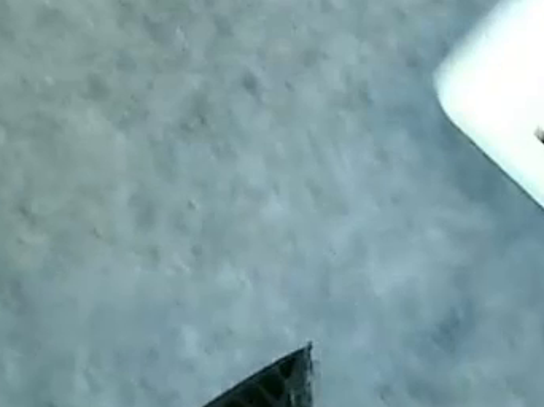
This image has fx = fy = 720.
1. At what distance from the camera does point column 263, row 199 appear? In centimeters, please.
15.9 centimeters.
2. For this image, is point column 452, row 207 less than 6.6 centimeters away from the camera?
No.
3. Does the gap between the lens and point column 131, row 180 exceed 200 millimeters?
No.
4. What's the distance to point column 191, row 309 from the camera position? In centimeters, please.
16.8 centimeters.
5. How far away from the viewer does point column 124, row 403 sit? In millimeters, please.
178 millimeters.
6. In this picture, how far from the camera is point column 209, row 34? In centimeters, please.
15.5 centimeters.
